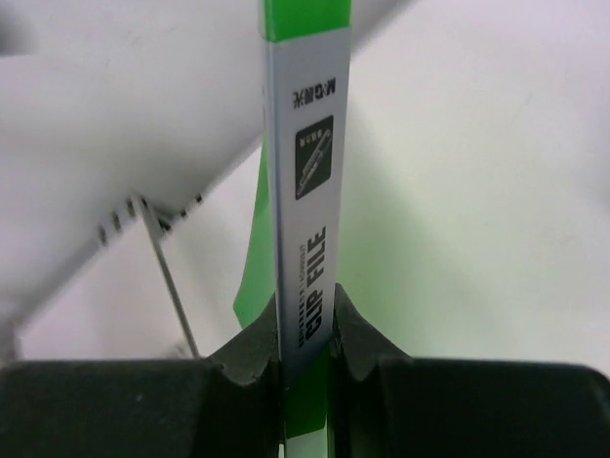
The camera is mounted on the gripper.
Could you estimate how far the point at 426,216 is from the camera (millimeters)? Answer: 324mm
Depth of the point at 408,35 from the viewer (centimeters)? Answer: 40.0cm
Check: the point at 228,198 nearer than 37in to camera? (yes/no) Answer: yes
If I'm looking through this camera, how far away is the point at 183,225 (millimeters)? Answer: 462mm
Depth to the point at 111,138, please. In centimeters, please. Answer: 47.7cm
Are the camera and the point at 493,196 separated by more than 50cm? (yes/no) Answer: no
